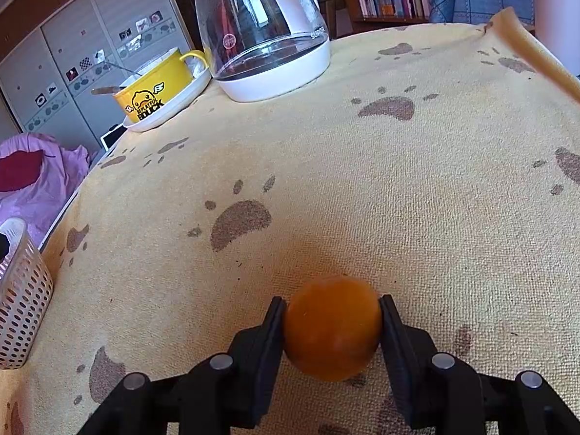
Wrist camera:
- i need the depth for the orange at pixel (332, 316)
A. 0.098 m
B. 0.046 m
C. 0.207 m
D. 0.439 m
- A
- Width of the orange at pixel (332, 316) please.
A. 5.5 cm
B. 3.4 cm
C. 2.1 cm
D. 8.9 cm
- B
